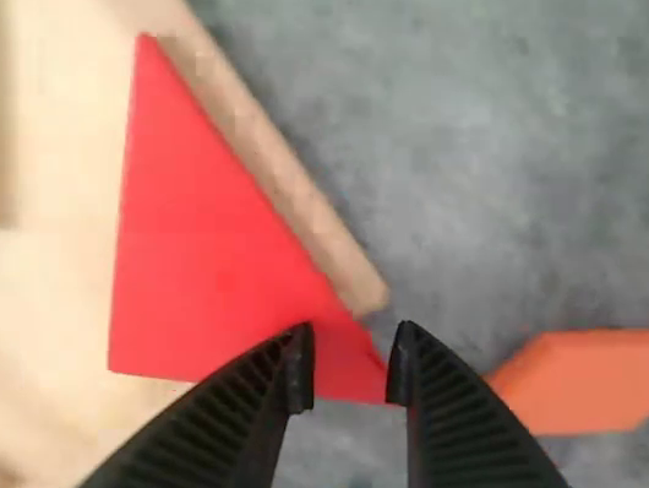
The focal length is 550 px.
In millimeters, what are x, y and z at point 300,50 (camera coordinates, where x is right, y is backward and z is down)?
(-5, -112, -39)

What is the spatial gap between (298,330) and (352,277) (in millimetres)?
17

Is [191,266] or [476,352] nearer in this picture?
[191,266]

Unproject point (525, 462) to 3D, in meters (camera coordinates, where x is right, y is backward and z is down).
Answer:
(0.031, -0.084, 0.034)

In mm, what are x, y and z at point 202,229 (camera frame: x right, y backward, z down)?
(-25, -114, -3)

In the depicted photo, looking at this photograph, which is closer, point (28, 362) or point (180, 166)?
point (180, 166)

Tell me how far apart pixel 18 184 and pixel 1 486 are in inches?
3.07

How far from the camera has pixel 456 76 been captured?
0.114 m

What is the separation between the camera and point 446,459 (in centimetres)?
8.6

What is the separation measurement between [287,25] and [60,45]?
0.043 metres

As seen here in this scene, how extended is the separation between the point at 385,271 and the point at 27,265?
79 millimetres

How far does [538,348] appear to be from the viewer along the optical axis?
0.433ft

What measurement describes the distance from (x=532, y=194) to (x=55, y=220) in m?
0.104

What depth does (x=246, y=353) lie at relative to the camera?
0.364 feet

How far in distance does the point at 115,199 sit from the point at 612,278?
0.378 feet

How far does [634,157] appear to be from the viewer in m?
0.121

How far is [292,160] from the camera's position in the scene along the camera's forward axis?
112 millimetres

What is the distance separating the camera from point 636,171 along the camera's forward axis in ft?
0.400

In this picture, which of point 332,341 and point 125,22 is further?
point 332,341

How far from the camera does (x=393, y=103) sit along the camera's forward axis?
0.380ft

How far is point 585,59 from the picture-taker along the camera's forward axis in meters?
0.114
